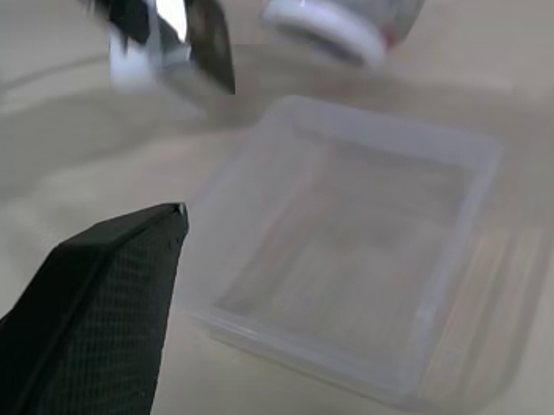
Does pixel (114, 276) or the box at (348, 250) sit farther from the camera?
The box at (348, 250)

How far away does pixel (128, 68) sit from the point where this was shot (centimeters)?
20.5 centimeters

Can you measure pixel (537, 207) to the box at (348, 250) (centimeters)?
9.0 centimeters

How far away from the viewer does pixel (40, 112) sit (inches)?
15.3 inches

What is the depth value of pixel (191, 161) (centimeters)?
33.3 centimeters

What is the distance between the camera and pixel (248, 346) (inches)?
9.5 inches

